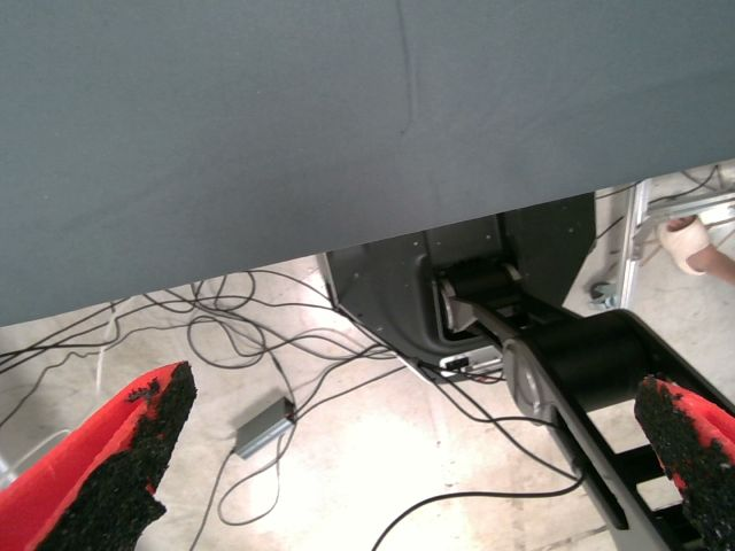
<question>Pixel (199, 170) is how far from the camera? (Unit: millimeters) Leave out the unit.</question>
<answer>264</answer>
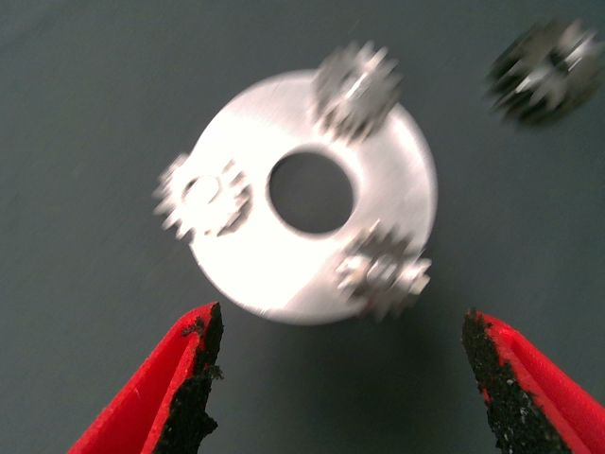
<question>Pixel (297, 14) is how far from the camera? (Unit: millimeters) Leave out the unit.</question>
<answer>223</answer>
